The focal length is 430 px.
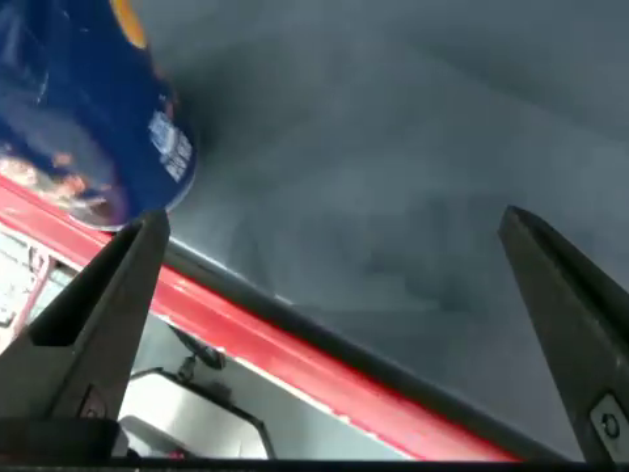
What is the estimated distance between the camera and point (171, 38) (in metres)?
0.20

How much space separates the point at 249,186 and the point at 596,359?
13.4 centimetres

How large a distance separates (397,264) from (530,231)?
68 millimetres

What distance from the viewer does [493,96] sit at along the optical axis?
20.1cm

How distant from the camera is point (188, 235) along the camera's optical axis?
0.17 m

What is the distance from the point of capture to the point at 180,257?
17.2 centimetres

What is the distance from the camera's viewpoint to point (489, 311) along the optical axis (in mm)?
173

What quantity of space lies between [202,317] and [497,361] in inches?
4.56

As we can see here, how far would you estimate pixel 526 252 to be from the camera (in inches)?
4.48

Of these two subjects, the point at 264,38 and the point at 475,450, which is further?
the point at 264,38

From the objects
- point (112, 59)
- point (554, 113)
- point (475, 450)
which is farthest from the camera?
point (554, 113)

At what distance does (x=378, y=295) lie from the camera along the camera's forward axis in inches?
6.76

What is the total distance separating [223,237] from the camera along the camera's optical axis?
0.570 feet

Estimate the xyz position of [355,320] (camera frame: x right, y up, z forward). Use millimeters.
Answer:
(16, -33, 168)

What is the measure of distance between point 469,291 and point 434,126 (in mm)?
75

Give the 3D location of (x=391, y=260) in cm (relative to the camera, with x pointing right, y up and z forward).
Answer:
(3.1, -1.0, 17.6)

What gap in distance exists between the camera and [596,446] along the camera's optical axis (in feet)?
0.28

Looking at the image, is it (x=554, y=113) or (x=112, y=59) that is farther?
(x=554, y=113)

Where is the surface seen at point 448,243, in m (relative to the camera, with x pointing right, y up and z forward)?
(0.056, -0.003, 0.180)

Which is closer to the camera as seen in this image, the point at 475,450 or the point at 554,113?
the point at 475,450

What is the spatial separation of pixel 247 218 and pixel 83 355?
10.6cm

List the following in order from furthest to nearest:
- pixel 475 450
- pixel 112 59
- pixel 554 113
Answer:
pixel 554 113
pixel 475 450
pixel 112 59

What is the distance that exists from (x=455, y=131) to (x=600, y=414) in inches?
5.40
